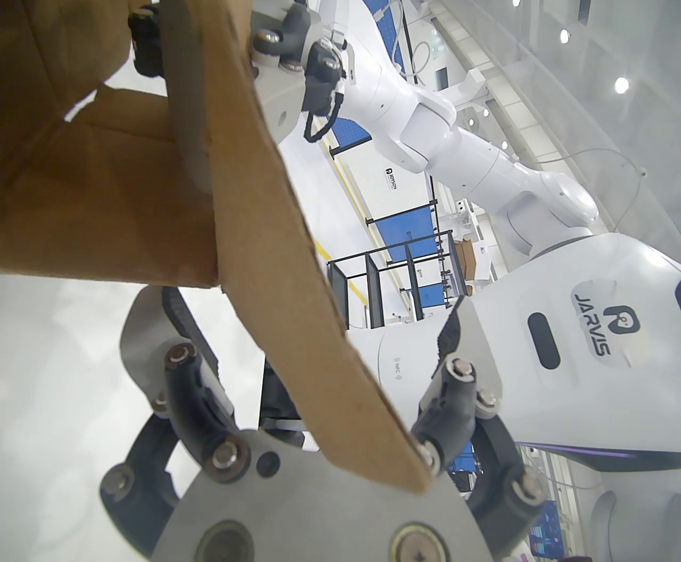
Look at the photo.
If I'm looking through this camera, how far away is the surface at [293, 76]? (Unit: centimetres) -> 8.8 cm
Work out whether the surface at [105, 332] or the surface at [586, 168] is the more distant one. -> the surface at [586, 168]
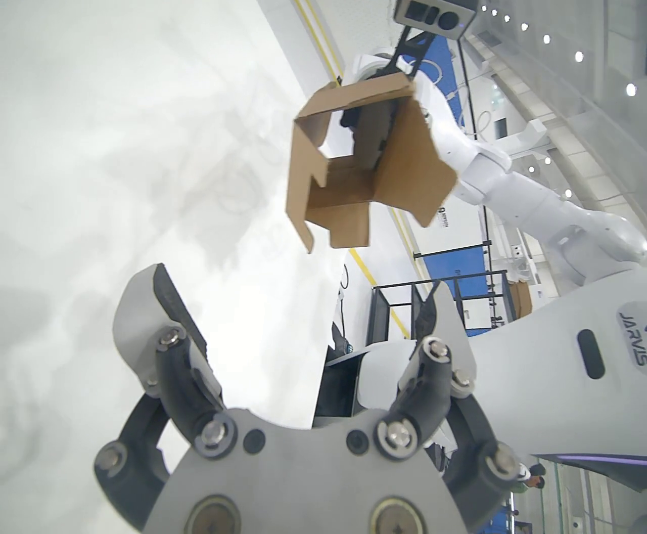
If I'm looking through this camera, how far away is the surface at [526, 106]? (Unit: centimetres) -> 411.9 cm
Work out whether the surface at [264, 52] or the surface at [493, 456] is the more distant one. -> the surface at [264, 52]
